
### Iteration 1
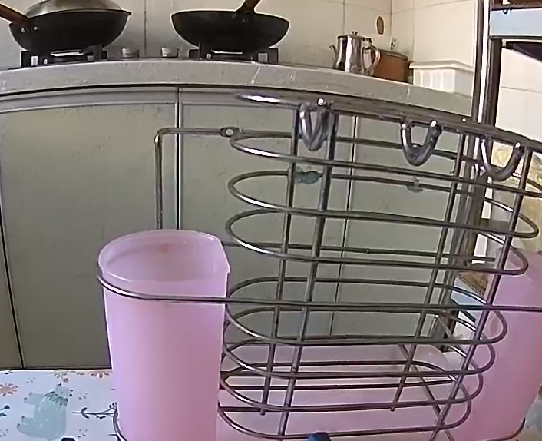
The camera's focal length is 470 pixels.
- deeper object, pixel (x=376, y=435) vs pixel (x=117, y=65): pixel (x=117, y=65)
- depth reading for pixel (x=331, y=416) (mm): 300
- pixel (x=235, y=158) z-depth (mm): 1021
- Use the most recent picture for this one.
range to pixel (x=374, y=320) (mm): 1232
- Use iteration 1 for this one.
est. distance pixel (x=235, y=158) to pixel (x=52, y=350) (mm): 632

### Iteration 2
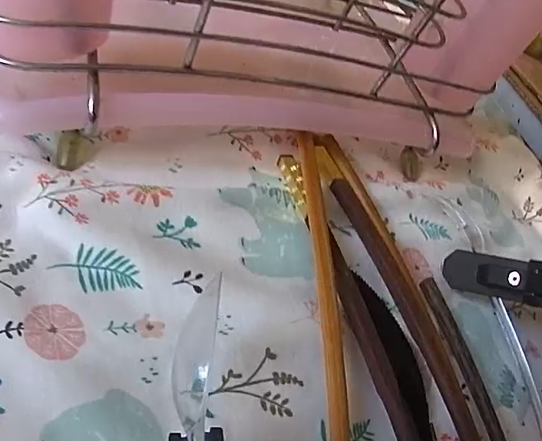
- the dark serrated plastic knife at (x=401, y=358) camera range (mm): 180
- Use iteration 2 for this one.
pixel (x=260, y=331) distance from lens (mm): 168
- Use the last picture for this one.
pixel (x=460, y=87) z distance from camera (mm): 236
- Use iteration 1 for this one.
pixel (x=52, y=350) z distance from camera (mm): 1029
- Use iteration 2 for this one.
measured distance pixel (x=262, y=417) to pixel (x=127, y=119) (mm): 122
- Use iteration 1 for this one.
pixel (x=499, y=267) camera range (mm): 210
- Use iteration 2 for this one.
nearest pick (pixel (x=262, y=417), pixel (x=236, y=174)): pixel (x=262, y=417)
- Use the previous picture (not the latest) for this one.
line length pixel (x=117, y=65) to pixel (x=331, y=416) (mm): 820
